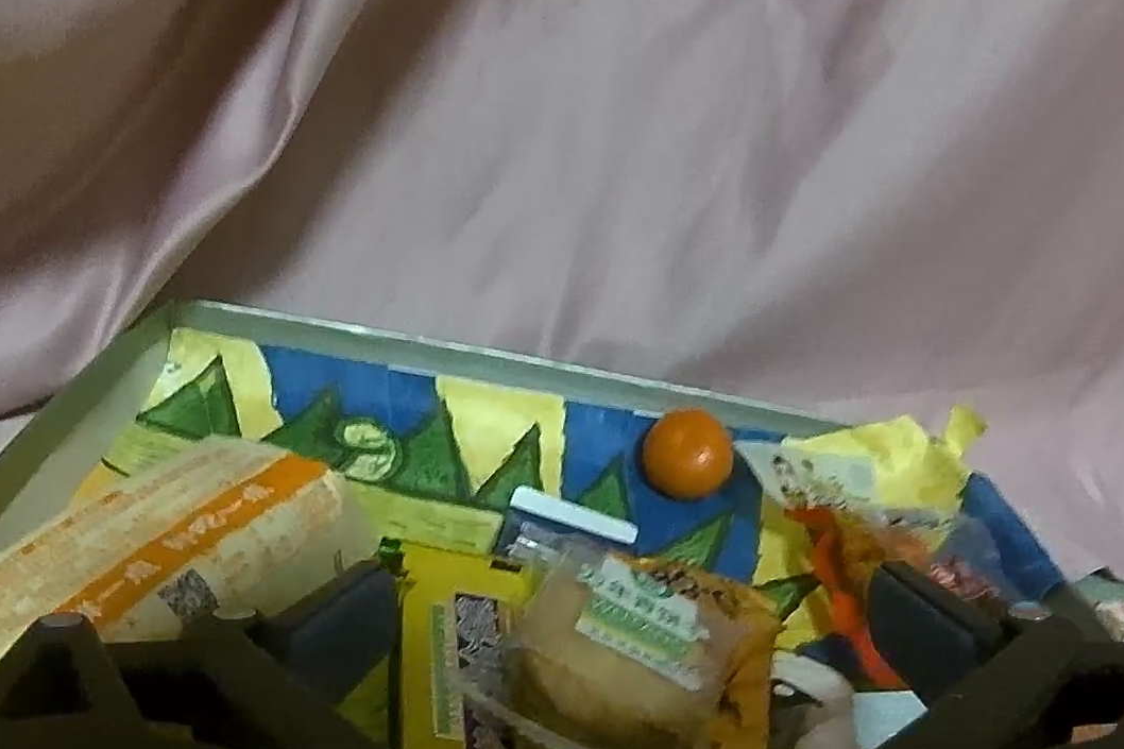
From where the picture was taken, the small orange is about 0.31 m away.
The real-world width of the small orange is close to 0.04 m.
